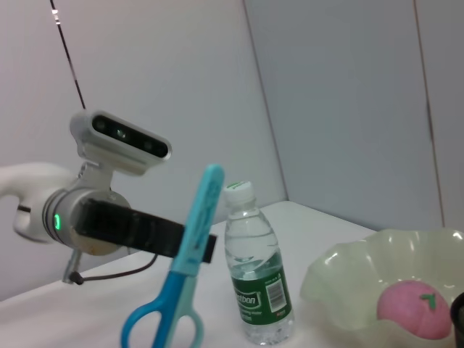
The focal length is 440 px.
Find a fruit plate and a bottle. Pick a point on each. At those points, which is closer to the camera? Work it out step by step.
Fruit plate: at (345, 282), depth ≈ 52.7 cm
Bottle: at (254, 257), depth ≈ 46.1 cm
Comparison: 46.1 < 52.7
Answer: bottle
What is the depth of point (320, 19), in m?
0.683
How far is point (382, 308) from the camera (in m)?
0.427
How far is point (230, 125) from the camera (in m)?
0.905
